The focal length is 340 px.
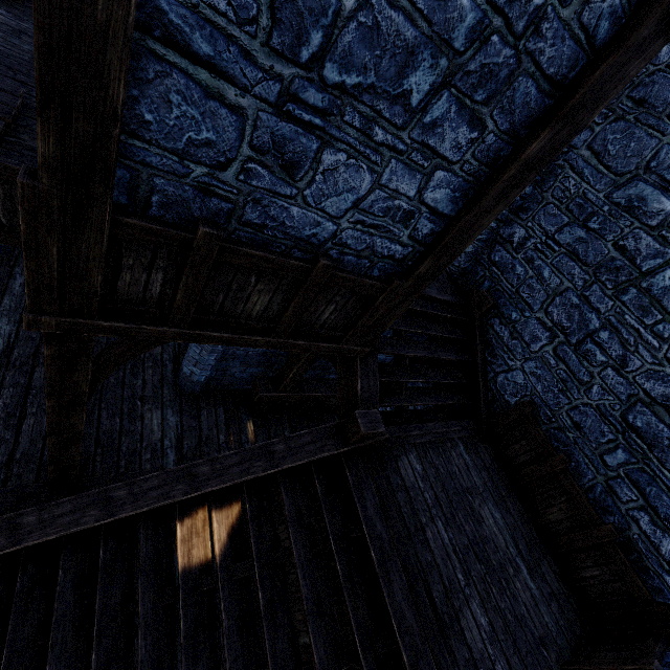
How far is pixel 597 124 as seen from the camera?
17.9 feet

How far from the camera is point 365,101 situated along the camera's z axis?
2.12 metres

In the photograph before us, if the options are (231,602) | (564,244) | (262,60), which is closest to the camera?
(262,60)

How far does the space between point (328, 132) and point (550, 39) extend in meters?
1.53

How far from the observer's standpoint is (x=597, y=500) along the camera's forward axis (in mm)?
4969

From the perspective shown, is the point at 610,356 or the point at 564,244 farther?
the point at 564,244

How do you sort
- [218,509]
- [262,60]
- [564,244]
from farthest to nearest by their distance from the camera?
[564,244], [218,509], [262,60]

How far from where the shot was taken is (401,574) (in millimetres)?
3686

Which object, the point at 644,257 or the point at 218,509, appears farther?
the point at 644,257

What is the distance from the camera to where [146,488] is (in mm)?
3799

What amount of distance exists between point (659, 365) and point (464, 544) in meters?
3.60

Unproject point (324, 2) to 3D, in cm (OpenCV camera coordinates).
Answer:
(-6, -168, 169)

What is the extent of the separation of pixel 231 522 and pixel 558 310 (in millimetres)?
5855

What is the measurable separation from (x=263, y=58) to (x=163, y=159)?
82 cm

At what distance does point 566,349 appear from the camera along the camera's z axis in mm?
5477

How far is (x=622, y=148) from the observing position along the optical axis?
5.14 metres

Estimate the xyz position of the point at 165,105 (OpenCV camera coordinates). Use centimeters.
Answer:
(-93, -126, 183)

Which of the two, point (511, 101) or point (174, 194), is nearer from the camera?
point (174, 194)

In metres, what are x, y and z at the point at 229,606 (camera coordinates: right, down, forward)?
(-1.07, 2.76, 3.40)

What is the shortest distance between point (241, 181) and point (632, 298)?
5.62m

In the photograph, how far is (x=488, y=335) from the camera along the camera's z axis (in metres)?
6.59

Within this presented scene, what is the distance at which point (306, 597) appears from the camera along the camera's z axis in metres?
3.41

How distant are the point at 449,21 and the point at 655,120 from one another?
16.8ft
